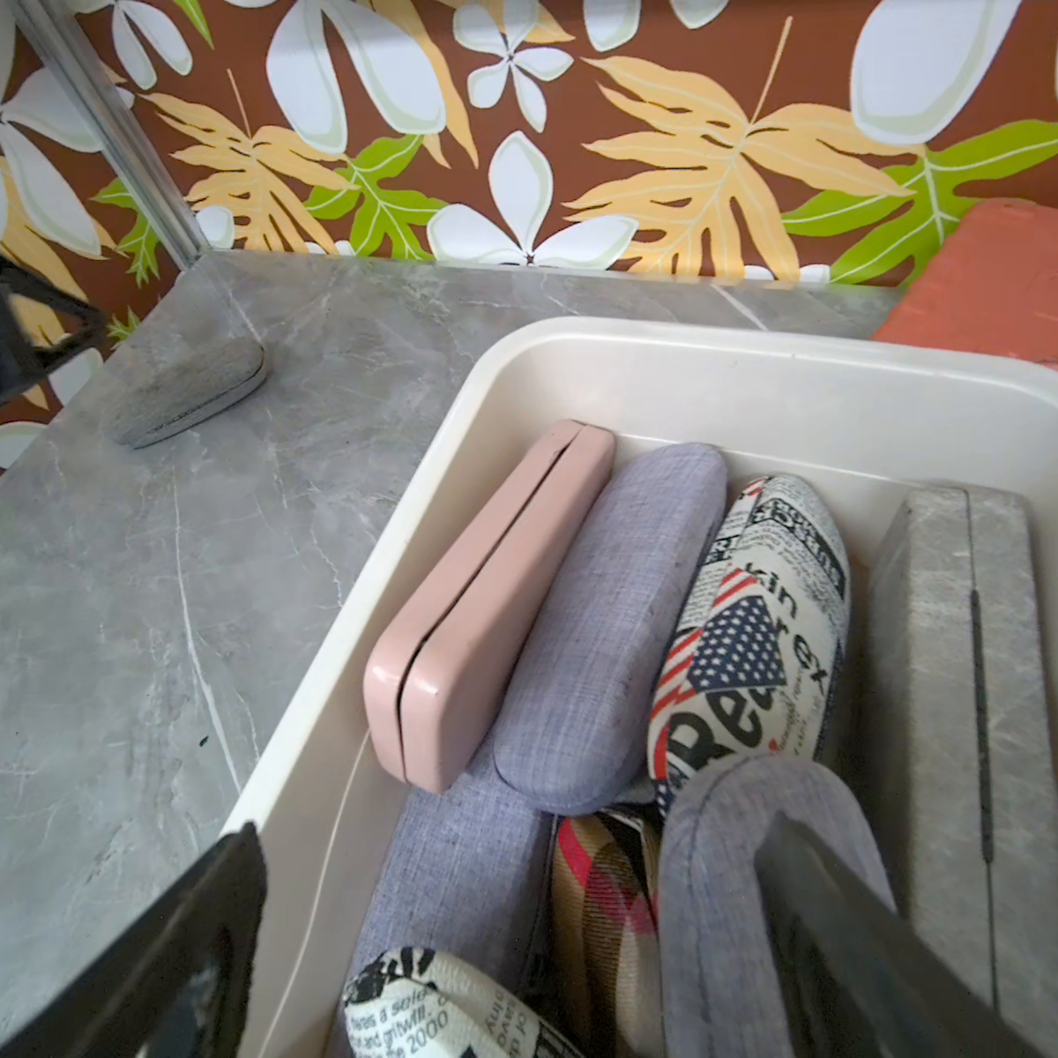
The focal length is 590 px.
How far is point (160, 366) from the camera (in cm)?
63.1
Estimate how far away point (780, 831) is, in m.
0.09
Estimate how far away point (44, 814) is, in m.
0.39
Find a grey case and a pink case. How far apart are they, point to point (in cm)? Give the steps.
Grey case: at (959, 777), depth ≈ 16.6 cm
Pink case: at (448, 648), depth ≈ 18.5 cm
Difference in the image plane ≈ 14.8 cm
Depth difference = 18.5 - 16.6 = 1.9 cm
Straight-line distance = sqrt(difference in the image plane^2 + depth difference^2) = sqrt(14.8^2 + 1.9^2) = 14.9 cm
